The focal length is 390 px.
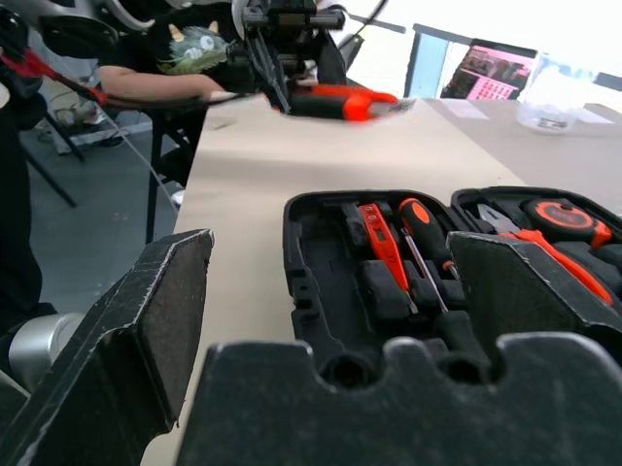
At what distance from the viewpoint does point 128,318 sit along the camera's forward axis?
58 millimetres

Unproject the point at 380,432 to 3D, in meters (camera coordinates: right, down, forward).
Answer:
(0.008, 0.022, 0.041)

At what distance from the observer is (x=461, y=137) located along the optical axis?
562 millimetres

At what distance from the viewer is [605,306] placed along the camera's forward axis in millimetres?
60

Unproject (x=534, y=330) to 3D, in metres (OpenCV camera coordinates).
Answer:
(0.040, 0.018, 0.068)

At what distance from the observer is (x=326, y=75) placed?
1.010ft

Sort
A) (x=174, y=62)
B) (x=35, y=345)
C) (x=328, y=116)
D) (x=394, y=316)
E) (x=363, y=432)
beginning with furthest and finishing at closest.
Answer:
(x=174, y=62), (x=35, y=345), (x=328, y=116), (x=394, y=316), (x=363, y=432)

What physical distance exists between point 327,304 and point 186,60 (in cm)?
89.7

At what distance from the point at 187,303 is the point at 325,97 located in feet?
0.76

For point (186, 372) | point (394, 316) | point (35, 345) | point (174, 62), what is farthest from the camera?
point (174, 62)

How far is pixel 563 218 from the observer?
32.6 cm

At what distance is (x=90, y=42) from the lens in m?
0.32

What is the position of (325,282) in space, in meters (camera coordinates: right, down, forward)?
(0.011, 0.037, 0.267)

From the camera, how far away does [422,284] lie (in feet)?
0.82

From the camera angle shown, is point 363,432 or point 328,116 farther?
point 328,116

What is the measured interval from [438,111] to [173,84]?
1.935 feet

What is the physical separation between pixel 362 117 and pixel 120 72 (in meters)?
0.79

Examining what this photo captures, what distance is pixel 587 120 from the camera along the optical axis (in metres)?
0.68

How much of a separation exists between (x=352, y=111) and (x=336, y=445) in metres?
0.26

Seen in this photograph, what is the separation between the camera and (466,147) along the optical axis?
0.53 metres

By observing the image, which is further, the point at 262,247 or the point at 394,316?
the point at 262,247

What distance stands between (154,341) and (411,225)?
27.5 centimetres

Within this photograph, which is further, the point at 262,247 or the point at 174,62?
the point at 174,62
